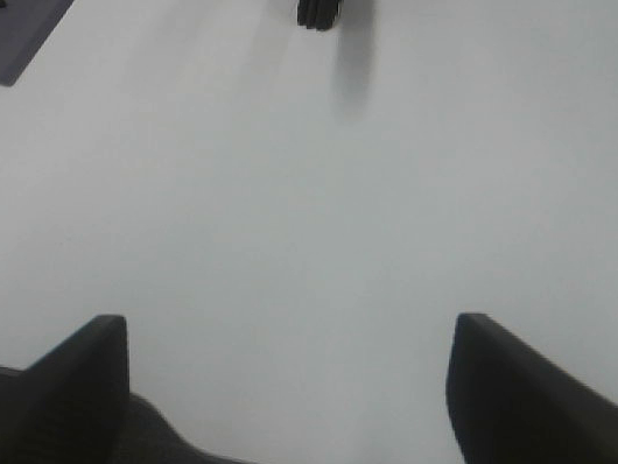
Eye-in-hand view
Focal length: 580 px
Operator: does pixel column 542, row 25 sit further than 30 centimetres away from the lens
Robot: yes
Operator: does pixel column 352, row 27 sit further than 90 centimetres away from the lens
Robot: no
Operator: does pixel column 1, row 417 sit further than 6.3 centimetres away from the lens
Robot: yes
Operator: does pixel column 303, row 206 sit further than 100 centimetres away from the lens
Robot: no
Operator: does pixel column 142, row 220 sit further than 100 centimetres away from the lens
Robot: no
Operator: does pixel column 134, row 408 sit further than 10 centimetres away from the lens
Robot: yes
